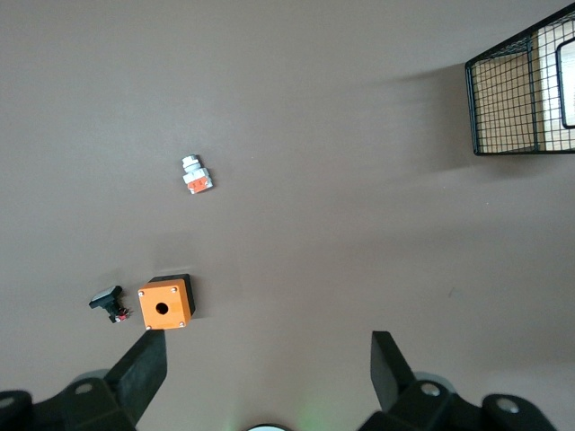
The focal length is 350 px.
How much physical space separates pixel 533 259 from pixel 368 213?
32.2 cm

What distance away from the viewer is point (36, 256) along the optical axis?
0.647 m

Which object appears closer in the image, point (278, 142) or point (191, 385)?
point (278, 142)

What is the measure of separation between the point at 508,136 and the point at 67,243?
785mm

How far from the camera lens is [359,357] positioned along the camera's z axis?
0.680m

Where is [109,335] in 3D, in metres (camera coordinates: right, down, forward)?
(-0.354, 0.227, 0.676)

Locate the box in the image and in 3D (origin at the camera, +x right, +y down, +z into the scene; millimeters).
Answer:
[163, 303], at (-221, 148, 607)

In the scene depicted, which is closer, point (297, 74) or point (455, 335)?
point (297, 74)

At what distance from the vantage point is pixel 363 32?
22.58 inches

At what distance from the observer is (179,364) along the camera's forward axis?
27.00 inches

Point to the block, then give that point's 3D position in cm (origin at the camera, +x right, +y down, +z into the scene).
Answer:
[196, 175], at (-15.9, -7.4, 59.0)

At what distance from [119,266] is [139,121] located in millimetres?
269

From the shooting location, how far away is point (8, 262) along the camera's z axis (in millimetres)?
649

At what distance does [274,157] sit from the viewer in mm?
611

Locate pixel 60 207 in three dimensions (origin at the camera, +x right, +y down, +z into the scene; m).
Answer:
(-0.419, -0.021, 0.630)

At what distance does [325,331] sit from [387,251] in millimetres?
194

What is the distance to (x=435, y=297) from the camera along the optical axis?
25.81 inches

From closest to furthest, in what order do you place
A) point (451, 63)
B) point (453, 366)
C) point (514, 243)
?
point (451, 63) < point (514, 243) < point (453, 366)

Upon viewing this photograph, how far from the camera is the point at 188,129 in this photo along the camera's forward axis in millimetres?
604
